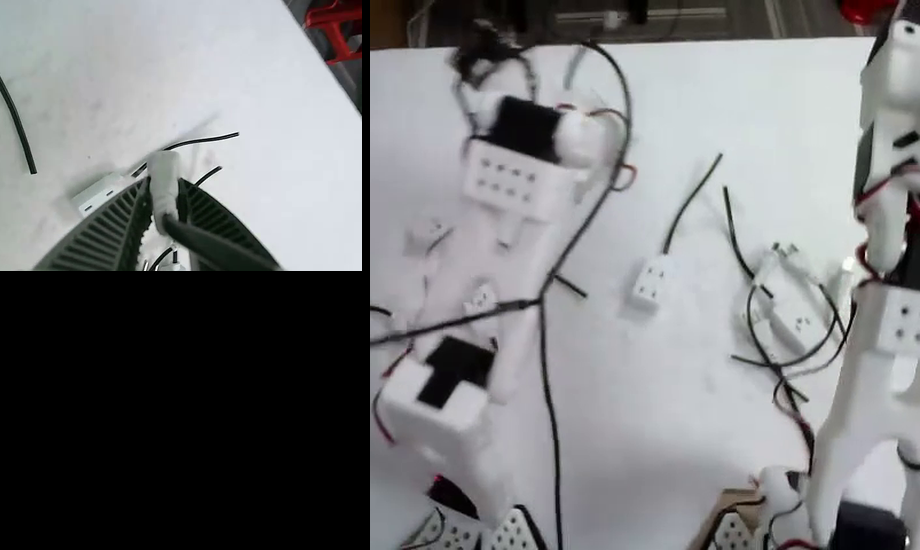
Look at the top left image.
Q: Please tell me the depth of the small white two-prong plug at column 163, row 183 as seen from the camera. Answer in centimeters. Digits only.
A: 11.7
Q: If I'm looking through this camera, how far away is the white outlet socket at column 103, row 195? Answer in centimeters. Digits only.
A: 29.2
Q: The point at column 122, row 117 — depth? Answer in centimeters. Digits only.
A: 29.2
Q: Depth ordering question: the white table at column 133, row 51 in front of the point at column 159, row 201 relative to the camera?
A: No
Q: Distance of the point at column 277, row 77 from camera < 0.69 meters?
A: Yes
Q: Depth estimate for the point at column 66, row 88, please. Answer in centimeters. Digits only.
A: 26.2
